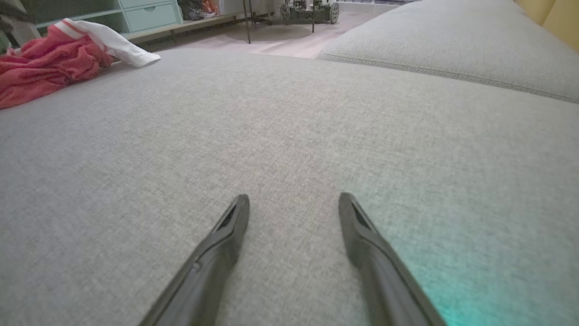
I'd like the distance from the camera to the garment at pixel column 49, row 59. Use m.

Approximately 0.238 meters.

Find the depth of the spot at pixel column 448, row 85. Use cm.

Close to 20.7 centimeters.

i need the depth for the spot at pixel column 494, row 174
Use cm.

Roughly 11.0 centimeters from the viewpoint.

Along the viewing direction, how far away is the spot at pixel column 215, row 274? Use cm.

Close to 6.9 centimeters.

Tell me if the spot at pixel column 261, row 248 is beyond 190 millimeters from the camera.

No

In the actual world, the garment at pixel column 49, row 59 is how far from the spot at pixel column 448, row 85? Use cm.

Just about 42.9 centimeters.

